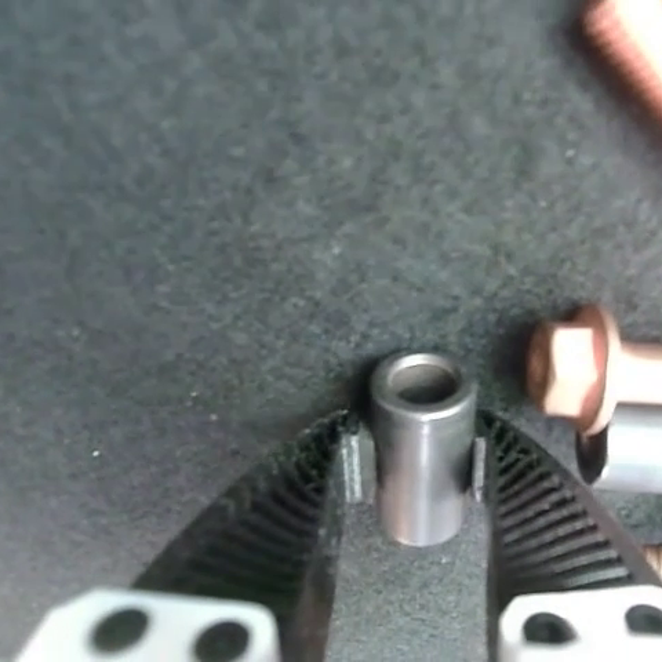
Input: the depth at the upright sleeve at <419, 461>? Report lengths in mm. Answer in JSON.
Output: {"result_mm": 112}
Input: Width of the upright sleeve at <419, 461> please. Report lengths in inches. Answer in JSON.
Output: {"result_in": 0.8}
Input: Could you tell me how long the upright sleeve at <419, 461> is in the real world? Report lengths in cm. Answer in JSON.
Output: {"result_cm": 3.9}
